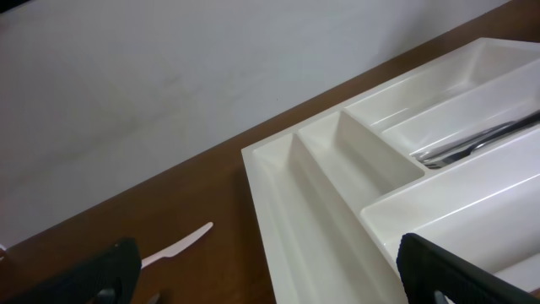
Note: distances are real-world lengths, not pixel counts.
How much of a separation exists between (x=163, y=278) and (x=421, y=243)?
35.2 cm

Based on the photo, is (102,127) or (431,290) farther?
(102,127)

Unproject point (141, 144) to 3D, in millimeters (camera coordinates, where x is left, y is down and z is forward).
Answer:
(281, -17, 591)

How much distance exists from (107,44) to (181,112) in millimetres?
182

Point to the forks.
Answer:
(472, 144)

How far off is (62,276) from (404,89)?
0.47m

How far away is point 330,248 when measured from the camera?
294mm

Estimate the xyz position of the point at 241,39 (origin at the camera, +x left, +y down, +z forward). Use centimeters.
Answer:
(5.9, -23.1, 55.6)

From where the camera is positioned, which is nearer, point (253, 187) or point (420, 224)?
point (420, 224)

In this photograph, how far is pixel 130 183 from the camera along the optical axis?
62.0cm

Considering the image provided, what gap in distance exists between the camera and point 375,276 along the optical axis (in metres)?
0.24

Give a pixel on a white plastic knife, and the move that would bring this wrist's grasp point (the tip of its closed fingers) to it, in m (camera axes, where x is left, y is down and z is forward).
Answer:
(176, 247), offset (0.133, 0.101, 0.293)

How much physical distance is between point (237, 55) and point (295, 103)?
169 mm

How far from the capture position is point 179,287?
0.33m

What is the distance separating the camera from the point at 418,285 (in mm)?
84

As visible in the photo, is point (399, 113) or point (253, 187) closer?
point (253, 187)

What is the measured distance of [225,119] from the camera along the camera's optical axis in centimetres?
61.2

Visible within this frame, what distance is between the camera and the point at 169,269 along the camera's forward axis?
0.36 meters

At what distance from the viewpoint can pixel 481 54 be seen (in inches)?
16.83
